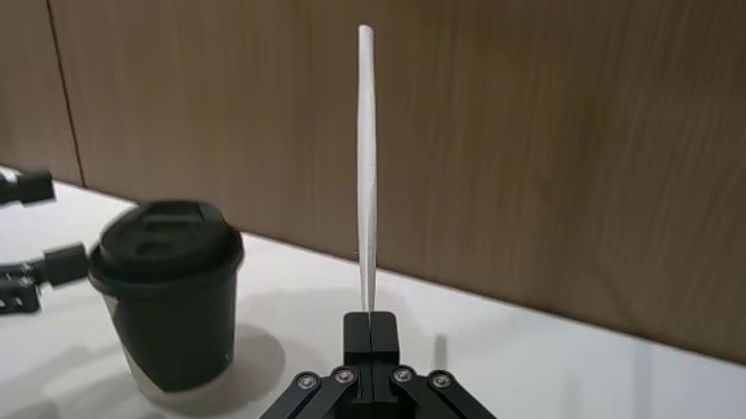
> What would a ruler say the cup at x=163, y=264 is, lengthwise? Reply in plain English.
I'd guess 114 mm.
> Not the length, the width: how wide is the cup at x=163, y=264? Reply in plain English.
74 mm, roughly.
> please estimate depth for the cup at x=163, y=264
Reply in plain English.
Maybe 275 mm.
